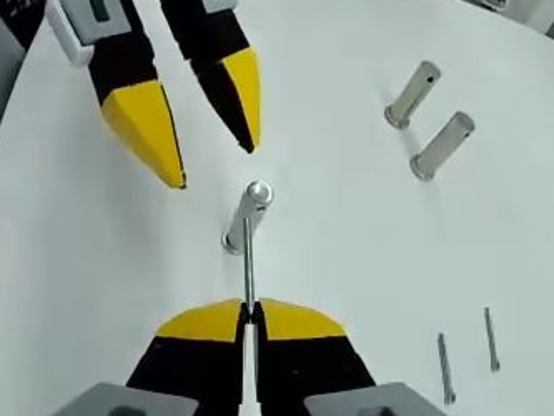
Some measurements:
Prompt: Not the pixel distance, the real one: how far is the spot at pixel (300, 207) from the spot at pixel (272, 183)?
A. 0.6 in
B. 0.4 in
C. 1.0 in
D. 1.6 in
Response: C.

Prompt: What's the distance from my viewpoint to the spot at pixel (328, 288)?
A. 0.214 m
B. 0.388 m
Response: A.

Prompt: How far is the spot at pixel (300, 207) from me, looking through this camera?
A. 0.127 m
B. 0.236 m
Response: B.

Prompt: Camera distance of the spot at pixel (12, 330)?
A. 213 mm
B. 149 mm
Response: B.

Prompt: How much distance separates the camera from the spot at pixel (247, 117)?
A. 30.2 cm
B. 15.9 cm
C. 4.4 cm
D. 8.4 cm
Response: B.

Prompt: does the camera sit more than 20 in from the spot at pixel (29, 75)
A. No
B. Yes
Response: A.

